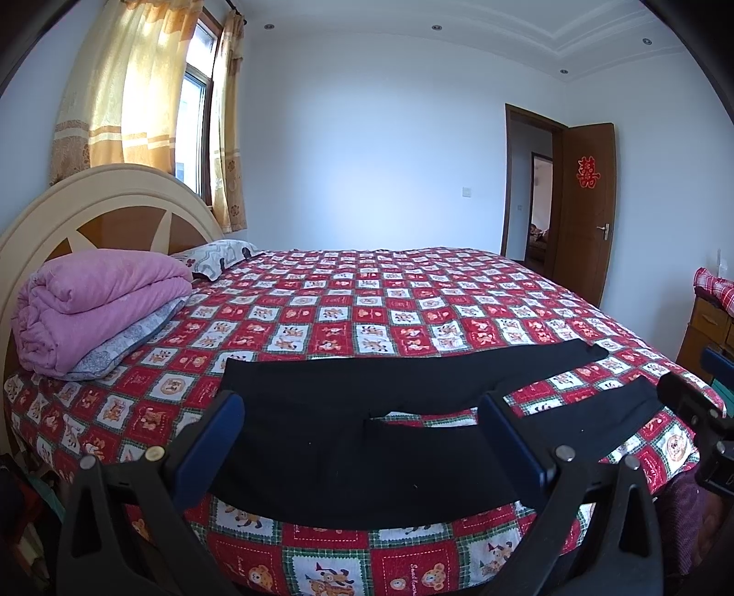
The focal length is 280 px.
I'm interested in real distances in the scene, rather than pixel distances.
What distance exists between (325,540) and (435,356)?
16.50 inches

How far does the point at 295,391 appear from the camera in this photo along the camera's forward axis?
441mm

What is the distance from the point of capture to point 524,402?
40.3 cm

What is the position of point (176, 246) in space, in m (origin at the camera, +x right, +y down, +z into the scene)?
(-0.948, -0.345, 1.212)

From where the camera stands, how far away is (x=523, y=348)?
1.869 ft

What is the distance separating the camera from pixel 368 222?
245.4cm

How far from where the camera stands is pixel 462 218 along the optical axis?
2.454m

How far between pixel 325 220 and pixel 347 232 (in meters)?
0.231

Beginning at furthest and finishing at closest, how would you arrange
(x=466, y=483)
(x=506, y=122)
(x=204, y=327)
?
(x=506, y=122), (x=204, y=327), (x=466, y=483)

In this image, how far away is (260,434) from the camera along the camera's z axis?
0.339m

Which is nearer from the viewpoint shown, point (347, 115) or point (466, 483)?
point (466, 483)

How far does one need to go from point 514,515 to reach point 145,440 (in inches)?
20.57

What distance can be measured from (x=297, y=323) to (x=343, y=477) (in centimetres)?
45.8

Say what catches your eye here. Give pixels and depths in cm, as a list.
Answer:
- bed [367,303]: 81.9 cm

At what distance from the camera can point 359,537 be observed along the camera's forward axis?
9.31 inches

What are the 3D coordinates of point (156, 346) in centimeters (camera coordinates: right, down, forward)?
(-48.5, 8.1, 54.5)

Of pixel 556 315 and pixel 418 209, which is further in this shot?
pixel 418 209

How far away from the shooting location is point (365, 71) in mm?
1874
